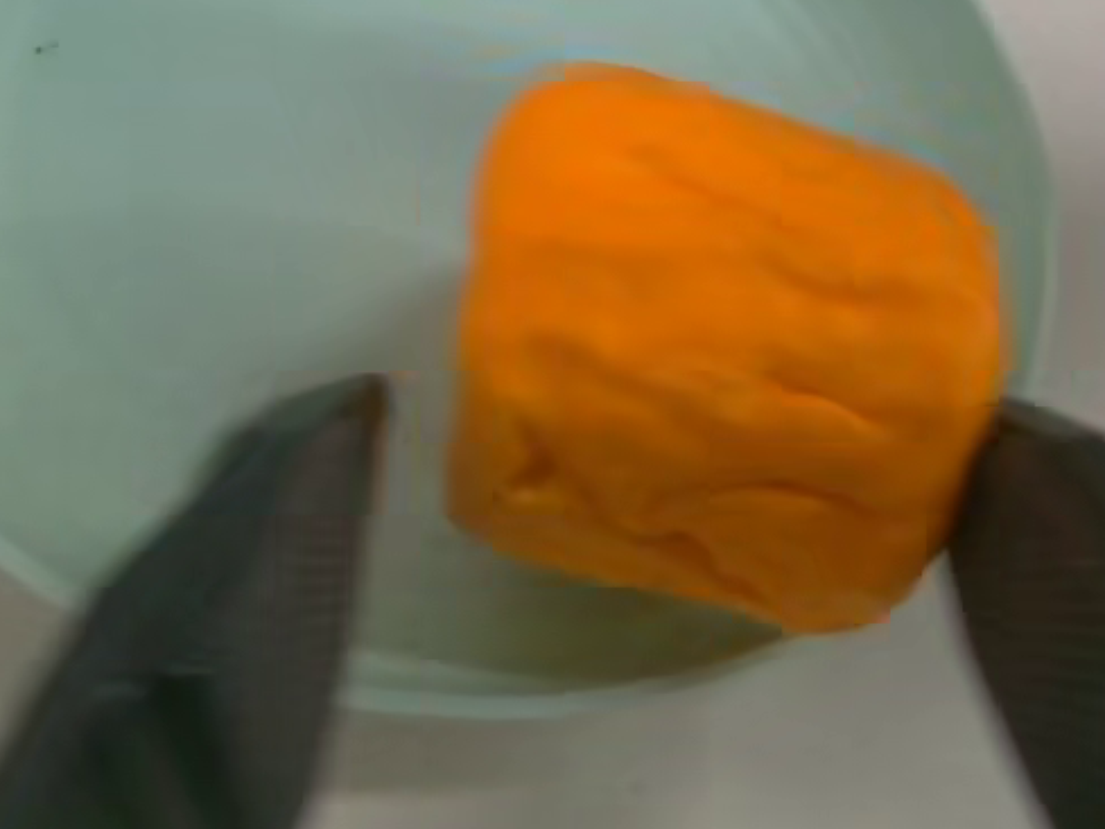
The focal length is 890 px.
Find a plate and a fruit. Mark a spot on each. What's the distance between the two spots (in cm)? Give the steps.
Plate: pixel (116, 132), depth ≈ 14.4 cm
Fruit: pixel (728, 346), depth ≈ 8.2 cm
Difference in the image plane ≈ 9.5 cm
Depth difference = 14.4 - 8.2 = 6.2 cm
Straight-line distance = sqrt(difference in the image plane^2 + depth difference^2) = sqrt(9.5^2 + 6.2^2) = 11.3 cm
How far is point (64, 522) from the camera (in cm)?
11.0
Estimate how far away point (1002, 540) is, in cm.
8.4
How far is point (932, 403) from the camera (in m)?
0.084
